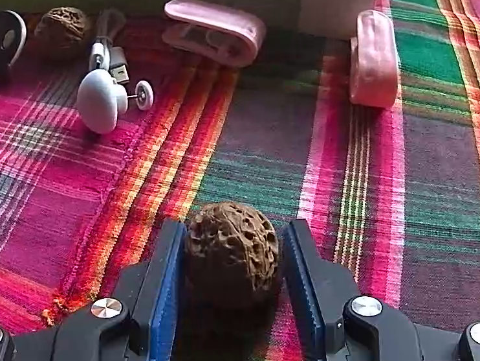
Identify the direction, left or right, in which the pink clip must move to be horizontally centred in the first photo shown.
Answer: left
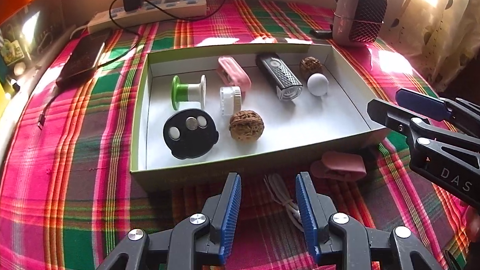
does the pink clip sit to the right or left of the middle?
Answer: right
